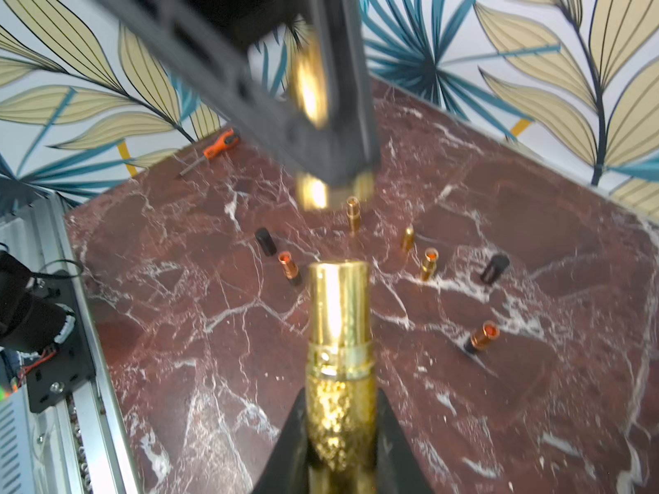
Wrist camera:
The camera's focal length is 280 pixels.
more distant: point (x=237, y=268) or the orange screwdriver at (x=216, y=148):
The orange screwdriver at (x=216, y=148)
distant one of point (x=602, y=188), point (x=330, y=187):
Point (x=602, y=188)
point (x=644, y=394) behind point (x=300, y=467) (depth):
22.7 cm
